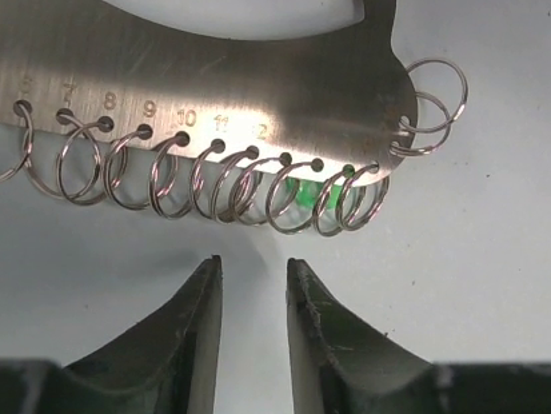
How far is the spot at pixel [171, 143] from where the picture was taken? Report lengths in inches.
5.6 in.
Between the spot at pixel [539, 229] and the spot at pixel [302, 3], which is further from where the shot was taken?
The spot at pixel [539, 229].
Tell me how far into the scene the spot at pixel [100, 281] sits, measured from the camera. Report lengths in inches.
5.7 in.
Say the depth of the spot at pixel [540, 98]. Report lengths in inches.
7.3 in.
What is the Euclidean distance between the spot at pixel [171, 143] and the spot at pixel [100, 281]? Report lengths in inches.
1.7 in.
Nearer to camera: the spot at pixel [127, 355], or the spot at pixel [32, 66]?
The spot at pixel [127, 355].
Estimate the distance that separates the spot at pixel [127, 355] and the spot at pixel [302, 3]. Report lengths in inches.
4.5 in.
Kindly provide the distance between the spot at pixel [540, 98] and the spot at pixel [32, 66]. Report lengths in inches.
6.5 in.
